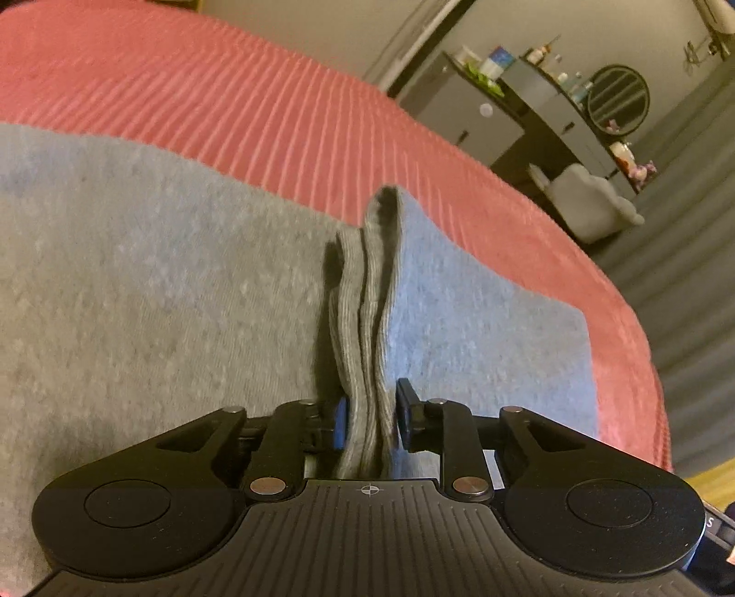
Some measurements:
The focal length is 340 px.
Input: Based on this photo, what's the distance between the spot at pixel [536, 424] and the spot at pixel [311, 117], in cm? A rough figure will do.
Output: 35 cm
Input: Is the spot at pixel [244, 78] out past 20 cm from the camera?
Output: yes
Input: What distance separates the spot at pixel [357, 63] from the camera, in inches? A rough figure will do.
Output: 55 in
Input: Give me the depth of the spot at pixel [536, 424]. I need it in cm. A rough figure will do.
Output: 8 cm
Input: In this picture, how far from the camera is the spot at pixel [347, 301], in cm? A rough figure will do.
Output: 15 cm
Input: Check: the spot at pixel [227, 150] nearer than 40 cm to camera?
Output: yes
